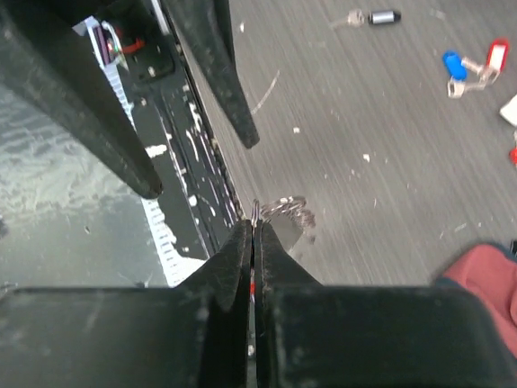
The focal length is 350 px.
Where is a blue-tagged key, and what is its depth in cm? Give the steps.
Pixel: (452, 60)
Opposite edges: (448, 51), (462, 80)
Size in the image = √((462 − 448)² + (80 − 51)²) = 32 px
Physical size ≈ 4.7 cm
Distance from the camera = focal length × physical size / size in the image = 350 × 4.7 / 32 = 51.4 cm
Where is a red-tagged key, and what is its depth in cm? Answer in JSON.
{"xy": [498, 53], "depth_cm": 48.6}
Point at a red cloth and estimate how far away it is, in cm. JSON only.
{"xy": [516, 294], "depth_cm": 42.2}
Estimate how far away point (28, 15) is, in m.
0.099
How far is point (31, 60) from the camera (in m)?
0.092
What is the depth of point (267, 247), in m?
0.107
